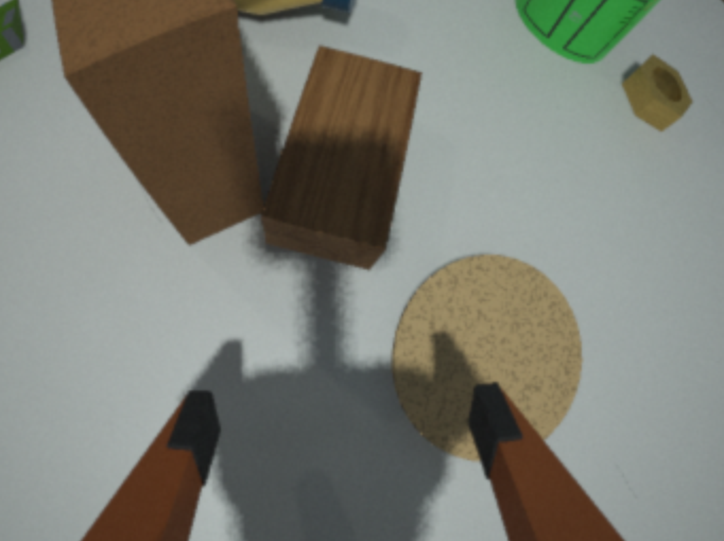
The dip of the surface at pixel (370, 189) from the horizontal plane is 0°.
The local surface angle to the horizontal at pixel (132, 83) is 90°.
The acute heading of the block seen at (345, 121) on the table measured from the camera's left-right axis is 77°.
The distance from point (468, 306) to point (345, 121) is 88 millimeters.
